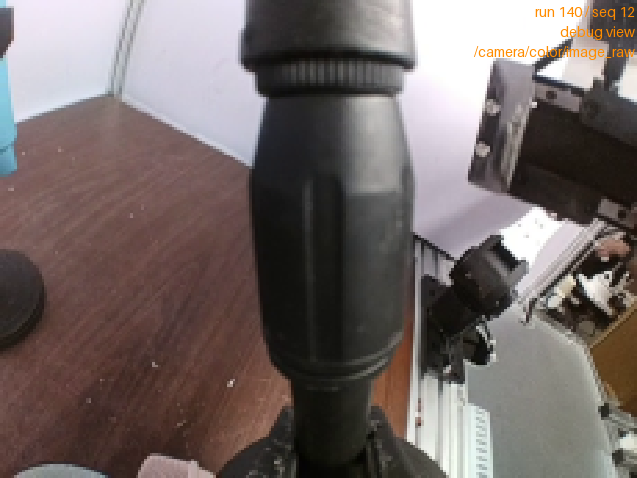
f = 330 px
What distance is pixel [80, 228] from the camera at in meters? Pixel [80, 228] sits about 0.304 metres away.
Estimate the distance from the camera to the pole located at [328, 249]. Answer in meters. Approximately 0.046 metres.
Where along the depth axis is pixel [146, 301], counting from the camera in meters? I'd estimate 0.289 metres.
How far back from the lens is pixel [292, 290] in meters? 0.052 metres, roughly.
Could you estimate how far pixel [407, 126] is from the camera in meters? Estimated at 0.533 metres.
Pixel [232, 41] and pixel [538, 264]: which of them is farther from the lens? Pixel [538, 264], by depth.
